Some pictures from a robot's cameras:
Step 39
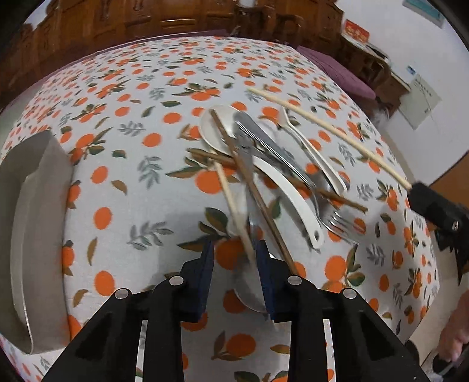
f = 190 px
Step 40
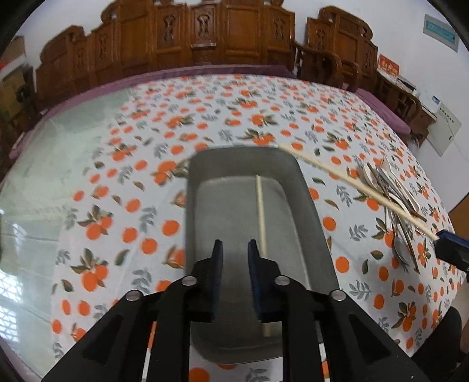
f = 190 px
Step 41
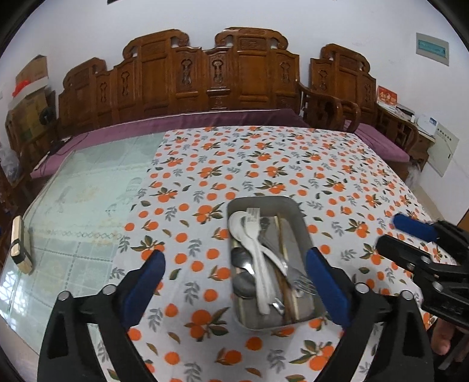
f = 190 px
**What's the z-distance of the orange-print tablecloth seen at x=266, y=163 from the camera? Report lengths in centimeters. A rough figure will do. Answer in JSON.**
{"answer_cm": 49}

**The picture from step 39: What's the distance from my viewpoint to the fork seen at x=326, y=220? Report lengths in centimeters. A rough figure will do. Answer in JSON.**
{"answer_cm": 16}

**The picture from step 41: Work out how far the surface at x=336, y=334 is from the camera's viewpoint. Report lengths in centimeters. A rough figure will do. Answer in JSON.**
{"answer_cm": 17}

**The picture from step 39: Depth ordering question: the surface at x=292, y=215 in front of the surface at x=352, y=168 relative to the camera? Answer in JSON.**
{"answer": true}

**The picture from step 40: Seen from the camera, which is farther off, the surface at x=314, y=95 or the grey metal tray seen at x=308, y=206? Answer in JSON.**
{"answer": "surface at x=314, y=95"}

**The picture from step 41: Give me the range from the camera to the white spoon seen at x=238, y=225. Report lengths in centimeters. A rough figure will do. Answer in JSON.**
{"answer_cm": 30}

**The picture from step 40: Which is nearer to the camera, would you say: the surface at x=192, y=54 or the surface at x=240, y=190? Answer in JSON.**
{"answer": "surface at x=240, y=190"}

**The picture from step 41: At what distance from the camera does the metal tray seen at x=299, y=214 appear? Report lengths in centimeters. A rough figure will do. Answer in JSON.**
{"answer_cm": 29}

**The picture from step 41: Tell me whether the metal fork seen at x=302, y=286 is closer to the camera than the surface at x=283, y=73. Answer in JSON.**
{"answer": true}

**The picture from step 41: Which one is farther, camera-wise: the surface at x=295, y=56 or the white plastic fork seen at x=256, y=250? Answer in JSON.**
{"answer": "surface at x=295, y=56"}

